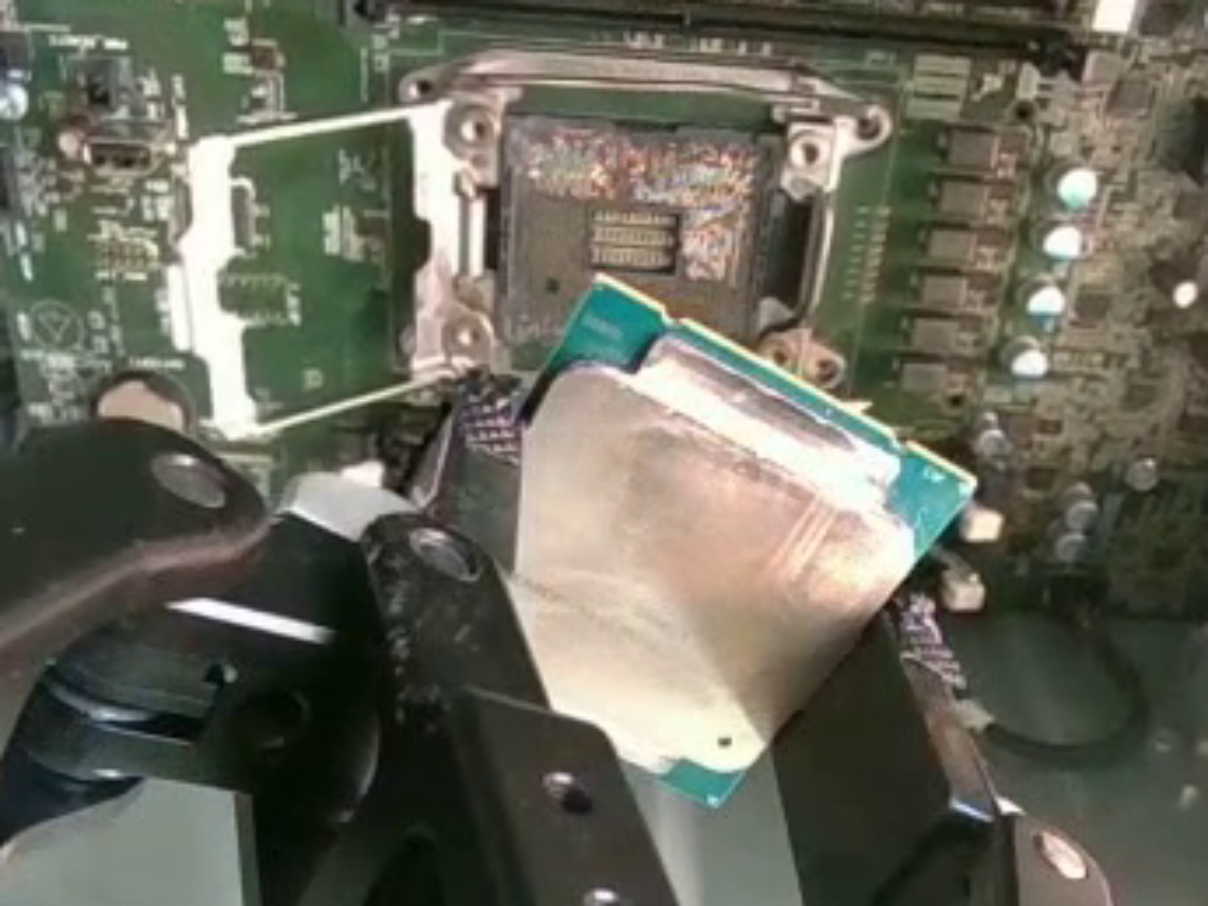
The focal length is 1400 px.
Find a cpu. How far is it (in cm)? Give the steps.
Position in the image: (702, 568)
Endpoints: (519, 458), (848, 645)
Apparent size = √((848 − 519)² + (645 − 458)²) = 378 px
Actual size ≈ 4.1 cm
Distance = focal length × actual size ÷ apparent size = 1400 × 4.1 ÷ 378 = 15.2 cm
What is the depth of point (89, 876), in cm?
26.7
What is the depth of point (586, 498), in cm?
14.1
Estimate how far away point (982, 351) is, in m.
0.320
